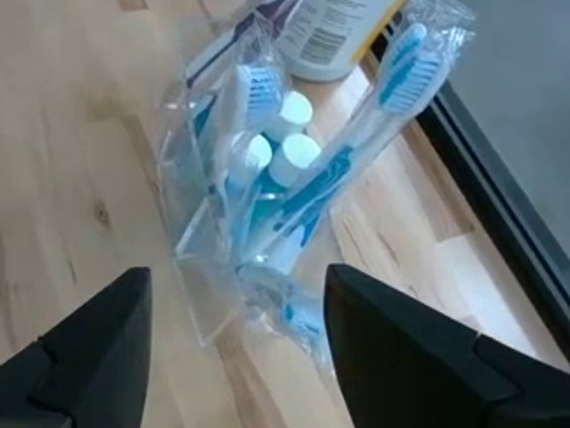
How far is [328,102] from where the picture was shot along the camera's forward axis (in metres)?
0.462

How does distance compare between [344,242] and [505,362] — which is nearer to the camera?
[505,362]

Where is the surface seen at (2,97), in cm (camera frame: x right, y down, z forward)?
(-18.5, -7.7, 35.0)

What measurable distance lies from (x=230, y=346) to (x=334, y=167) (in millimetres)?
128

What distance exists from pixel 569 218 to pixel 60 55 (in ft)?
5.848

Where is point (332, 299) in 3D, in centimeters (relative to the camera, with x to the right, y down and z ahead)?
(0.9, 1.6, 11.4)

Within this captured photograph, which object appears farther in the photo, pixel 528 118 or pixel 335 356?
pixel 528 118

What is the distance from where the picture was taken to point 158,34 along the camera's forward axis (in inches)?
16.82

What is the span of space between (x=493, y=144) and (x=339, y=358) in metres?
1.894

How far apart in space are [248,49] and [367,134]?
4.91 inches

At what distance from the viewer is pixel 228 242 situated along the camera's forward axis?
0.940ft

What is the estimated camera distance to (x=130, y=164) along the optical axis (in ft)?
1.200

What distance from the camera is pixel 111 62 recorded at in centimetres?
39.7

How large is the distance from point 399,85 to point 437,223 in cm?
23.0

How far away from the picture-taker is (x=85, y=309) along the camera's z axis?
0.269ft

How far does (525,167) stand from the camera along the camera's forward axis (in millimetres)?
1886

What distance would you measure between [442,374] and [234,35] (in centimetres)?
30.3

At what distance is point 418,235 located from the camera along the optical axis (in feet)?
1.420

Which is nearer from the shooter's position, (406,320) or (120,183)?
(406,320)

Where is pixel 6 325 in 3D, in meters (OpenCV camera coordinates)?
(-0.150, 0.060, 0.290)

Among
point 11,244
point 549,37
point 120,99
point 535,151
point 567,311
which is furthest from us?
point 549,37

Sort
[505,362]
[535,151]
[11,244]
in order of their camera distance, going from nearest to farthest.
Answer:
1. [505,362]
2. [11,244]
3. [535,151]

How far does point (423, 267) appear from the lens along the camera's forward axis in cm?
42.1
